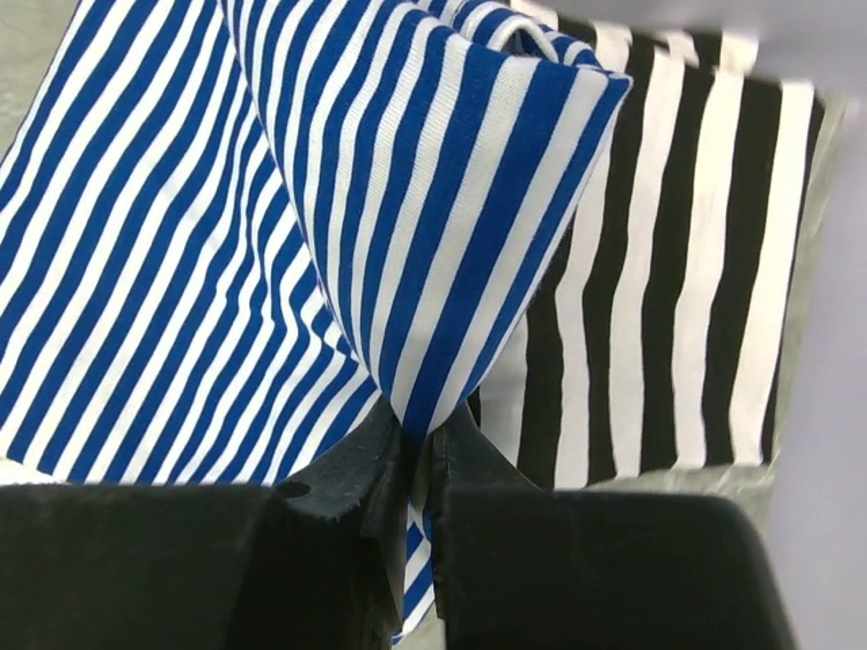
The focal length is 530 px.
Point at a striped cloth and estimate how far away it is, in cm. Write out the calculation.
Location: (637, 366)
Opposite edges: (613, 476), (681, 32)
Apparent span = √((681 − 613)² + (476 − 32)²) = 449 px
Real span ≈ 20.2 cm
Depth = focal length × real span / apparent span = 530 × 20.2 / 449 = 23.8 cm
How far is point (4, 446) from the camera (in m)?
0.184
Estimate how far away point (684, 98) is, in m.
0.229
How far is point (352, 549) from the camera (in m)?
0.052
